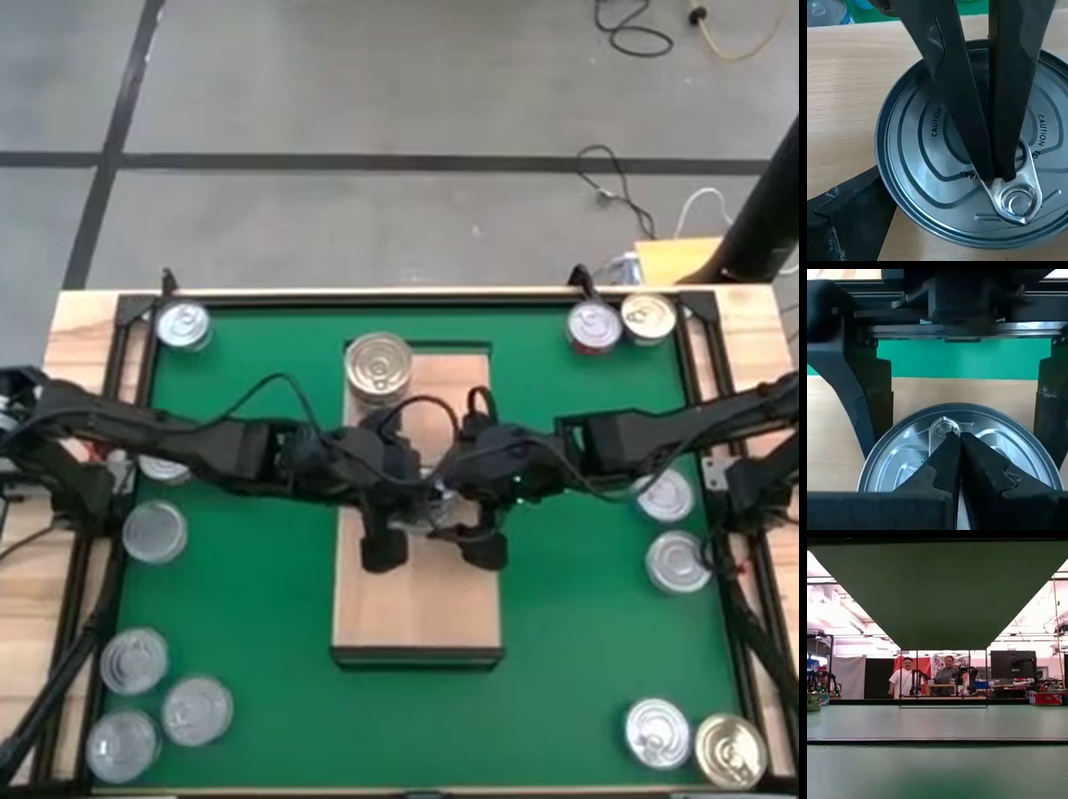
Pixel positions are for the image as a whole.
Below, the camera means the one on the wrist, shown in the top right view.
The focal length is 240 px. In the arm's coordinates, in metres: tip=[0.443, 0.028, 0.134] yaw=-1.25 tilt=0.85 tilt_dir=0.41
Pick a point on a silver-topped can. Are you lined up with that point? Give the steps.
Silver-topped can: pixel (950, 158)
Spot straight below the gripper: (994, 171)
Error right in the picture ~ -0.016 m
Error up in the picture ~ -0.002 m
Picture right, in the arm's axes = (cos(yaw), sin(yaw)) = (cos(-1.25), sin(-1.25)) = (0.315, -0.949)
Picture up, in the arm's axes = (-sin(yaw), cos(yaw)) = (0.949, 0.315)
Move = error right * picture right + error up * picture up = -0.016 * (0.315, -0.949) + (-0.002) * (0.949, 0.315) = (-0.007, 0.015) m
Target = tip + move = (0.443, 0.028) + (-0.007, 0.015) = (0.436, 0.043) m
Length of the move = sqrt((-0.007)**2 + 0.015**2) = 0.017 m
Lined up (within 0.02 m)? 0.017 < 0.02, so yes
